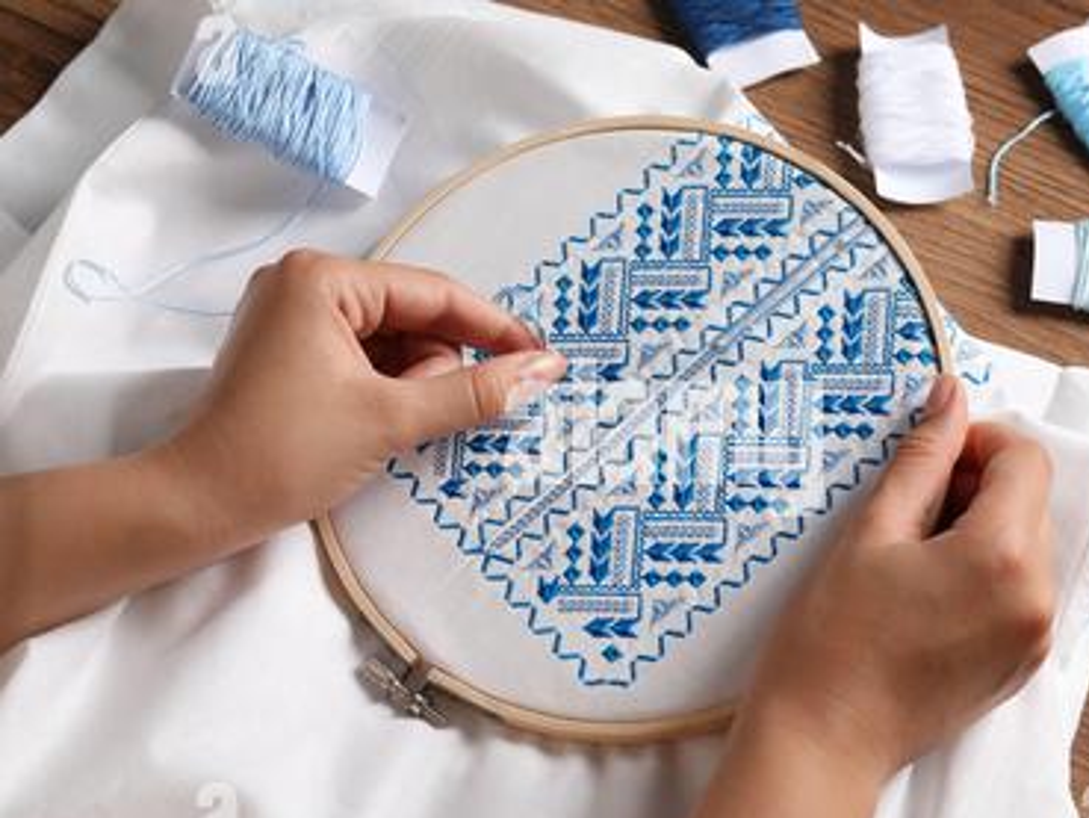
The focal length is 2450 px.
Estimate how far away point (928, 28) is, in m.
0.906
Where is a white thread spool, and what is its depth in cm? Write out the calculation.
Pixel: (916, 116)
Opposite edges: (901, 36), (934, 202)
Apparent size = √((934 − 901)² + (202 − 36)²) = 169 px
Actual size ≈ 6.1 cm
Depth = focal length × actual size / apparent size = 2450 × 6.1 / 169 = 88.4 cm
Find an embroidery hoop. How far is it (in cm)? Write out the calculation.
Pixel: (450, 683)
Opposite edges: (438, 713), (756, 134)
Apparent size = √((756 − 438)² + (713 − 134)²) = 661 px
Actual size ≈ 21.5 cm
Depth = focal length × actual size / apparent size = 2450 × 21.5 / 661 = 79.7 cm
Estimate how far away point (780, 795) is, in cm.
74.5
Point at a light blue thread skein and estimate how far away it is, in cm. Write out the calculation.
Pixel: (281, 101)
Opposite edges: (199, 57), (361, 146)
Apparent size = √((361 − 199)² + (146 − 57)²) = 185 px
Actual size ≈ 6.4 cm
Depth = focal length × actual size / apparent size = 2450 × 6.4 / 185 = 84.8 cm
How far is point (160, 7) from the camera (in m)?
0.883
